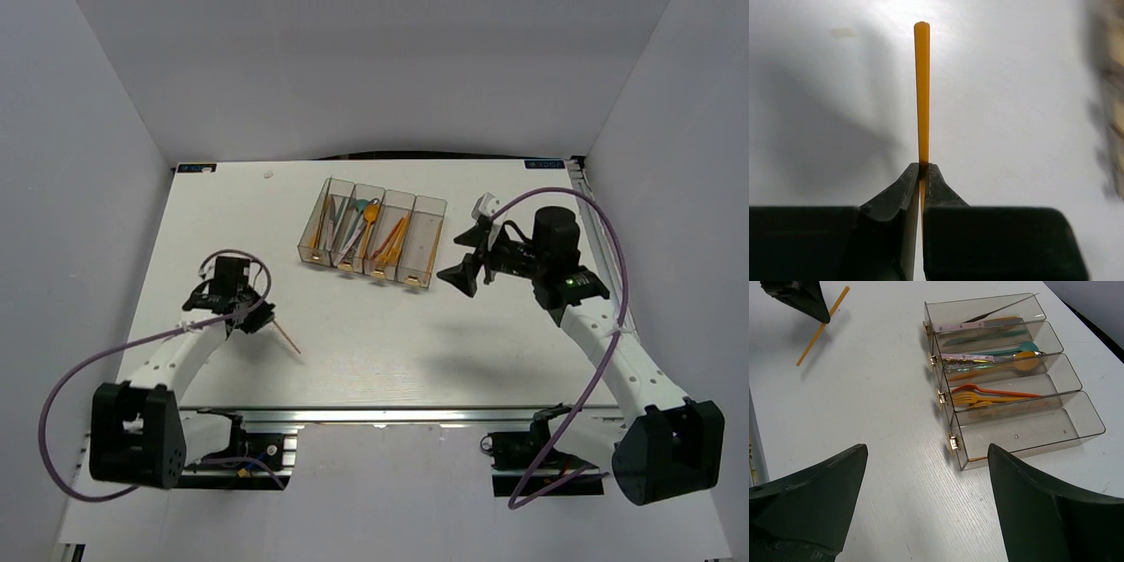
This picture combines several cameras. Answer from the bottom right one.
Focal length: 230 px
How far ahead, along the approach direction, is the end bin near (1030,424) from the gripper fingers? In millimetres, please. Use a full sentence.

Depth-wise, along the approach, the end bin near (1030,424) lies in front of the fingers by 179 mm.

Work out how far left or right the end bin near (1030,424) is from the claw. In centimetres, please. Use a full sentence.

To be in line with the end bin near (1030,424), the fingertips should slide 17.4 cm to the right.

